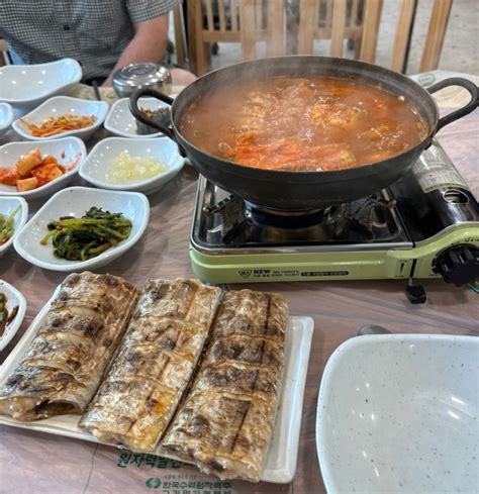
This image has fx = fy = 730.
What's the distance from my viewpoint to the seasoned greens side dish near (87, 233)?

28.9 inches

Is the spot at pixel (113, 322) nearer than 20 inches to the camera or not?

no

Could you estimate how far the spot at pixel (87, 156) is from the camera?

33.5 inches

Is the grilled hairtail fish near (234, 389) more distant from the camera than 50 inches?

no

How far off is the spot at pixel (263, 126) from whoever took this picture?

28.3 inches

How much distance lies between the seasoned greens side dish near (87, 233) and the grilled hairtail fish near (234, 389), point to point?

9.9 inches

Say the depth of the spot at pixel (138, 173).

32.6 inches

